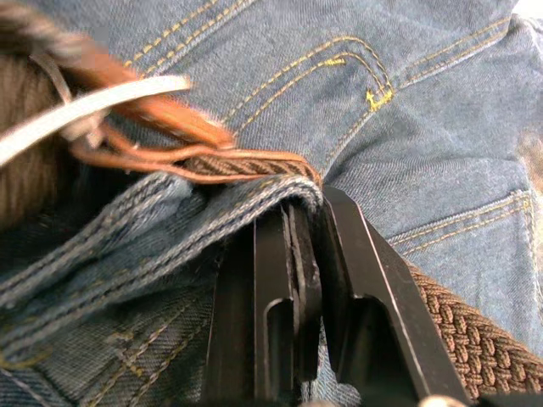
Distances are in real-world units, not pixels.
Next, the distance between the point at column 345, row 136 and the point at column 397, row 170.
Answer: approximately 2.5cm
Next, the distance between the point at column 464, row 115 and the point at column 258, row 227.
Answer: approximately 13.1cm
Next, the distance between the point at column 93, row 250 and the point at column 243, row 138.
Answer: approximately 5.1cm
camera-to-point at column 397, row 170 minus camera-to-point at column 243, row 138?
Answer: approximately 2.5cm
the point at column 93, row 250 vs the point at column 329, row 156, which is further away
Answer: the point at column 329, row 156
